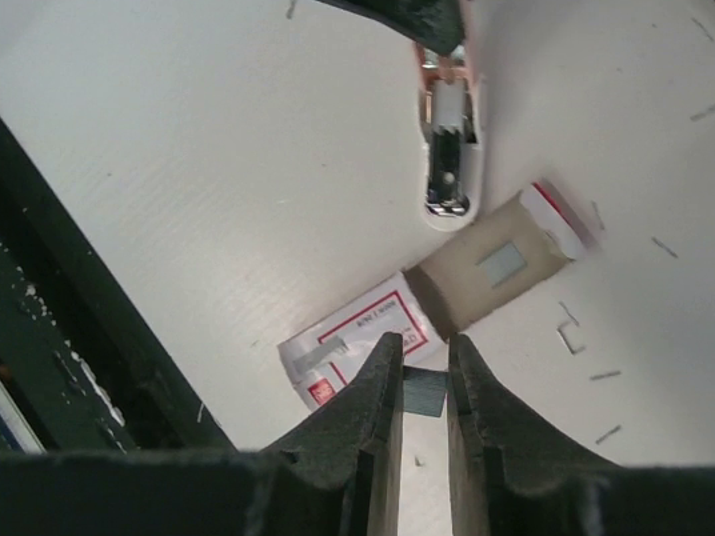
| forward gap from the gripper tips along the approach axis to the narrow channel at 440,186 | 4.0 inches. |
| fingers to the stapler at 448,139 forward along the gripper's pointing direction | 4.5 inches. |
| the stapler at 448,139 sideways correction | 0.4 inches right. |
